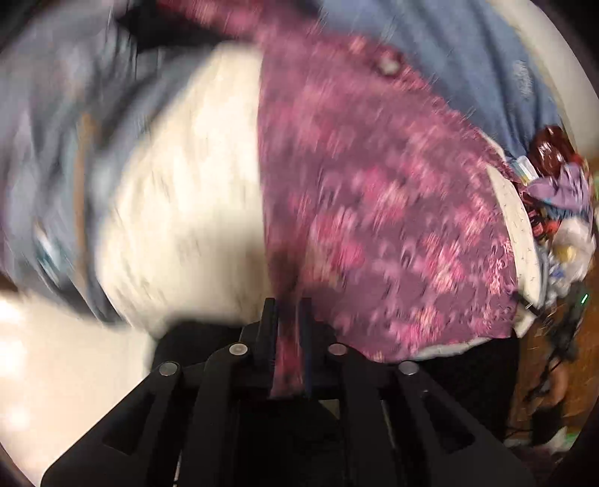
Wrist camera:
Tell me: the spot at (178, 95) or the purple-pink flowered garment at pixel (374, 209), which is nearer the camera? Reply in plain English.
The purple-pink flowered garment at pixel (374, 209) is nearer the lens.

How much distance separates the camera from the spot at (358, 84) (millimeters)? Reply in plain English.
Looks like 244 millimeters.

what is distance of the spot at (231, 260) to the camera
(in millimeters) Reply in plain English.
It's about 162 millimeters away.

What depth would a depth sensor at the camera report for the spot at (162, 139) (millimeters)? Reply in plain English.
Its depth is about 176 millimeters.

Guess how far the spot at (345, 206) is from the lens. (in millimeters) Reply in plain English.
163 millimeters from the camera.

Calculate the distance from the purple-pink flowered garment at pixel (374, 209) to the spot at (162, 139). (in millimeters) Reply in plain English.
That's roughly 198 millimeters.

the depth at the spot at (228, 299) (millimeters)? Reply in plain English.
About 158 millimeters.

